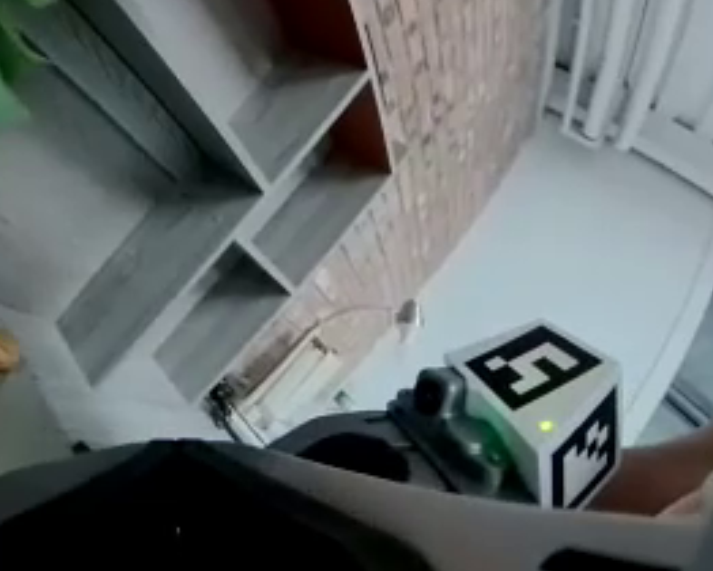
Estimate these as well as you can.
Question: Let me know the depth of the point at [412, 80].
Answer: About 92.3 centimetres

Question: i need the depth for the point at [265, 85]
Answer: About 53.8 centimetres

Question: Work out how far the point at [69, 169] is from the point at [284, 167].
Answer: About 25.9 centimetres

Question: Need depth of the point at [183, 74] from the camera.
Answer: About 29.5 centimetres

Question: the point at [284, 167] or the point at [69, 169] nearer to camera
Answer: The point at [69, 169]

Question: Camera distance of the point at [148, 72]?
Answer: About 32.5 centimetres

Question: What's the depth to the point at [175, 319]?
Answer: About 71.2 centimetres

